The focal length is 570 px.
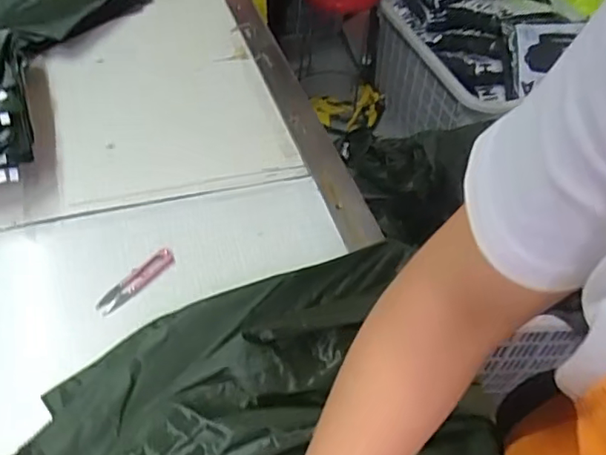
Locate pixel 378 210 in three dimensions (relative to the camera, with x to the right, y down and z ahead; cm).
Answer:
(15.6, -3.4, 125.2)

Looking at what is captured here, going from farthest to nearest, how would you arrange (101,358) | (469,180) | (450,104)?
(450,104) > (101,358) > (469,180)

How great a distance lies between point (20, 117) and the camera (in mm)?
670

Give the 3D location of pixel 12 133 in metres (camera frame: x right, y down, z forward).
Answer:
(-0.343, -0.111, 0.644)

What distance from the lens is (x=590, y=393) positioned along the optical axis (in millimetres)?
278

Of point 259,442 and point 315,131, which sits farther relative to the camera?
point 315,131

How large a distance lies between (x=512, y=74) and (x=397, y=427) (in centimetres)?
152.5

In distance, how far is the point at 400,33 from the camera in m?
2.085

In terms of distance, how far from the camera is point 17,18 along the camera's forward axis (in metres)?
1.026

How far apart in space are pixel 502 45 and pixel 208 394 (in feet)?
5.306

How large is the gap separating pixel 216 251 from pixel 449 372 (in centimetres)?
34.2

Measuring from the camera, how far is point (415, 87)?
194.7 centimetres

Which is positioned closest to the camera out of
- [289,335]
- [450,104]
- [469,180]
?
[469,180]

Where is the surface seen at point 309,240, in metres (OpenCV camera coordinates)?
(0.006, 0.015, 0.655)

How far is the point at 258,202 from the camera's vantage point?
70.8cm

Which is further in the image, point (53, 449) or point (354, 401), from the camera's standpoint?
point (53, 449)

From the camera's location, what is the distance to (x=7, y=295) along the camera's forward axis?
585mm

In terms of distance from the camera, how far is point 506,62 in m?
1.768

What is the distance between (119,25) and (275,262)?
2.049ft

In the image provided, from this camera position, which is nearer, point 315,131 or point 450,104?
point 315,131

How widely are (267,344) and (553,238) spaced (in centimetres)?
26.3

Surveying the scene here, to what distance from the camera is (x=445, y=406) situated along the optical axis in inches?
14.50

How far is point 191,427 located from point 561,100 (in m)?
0.341
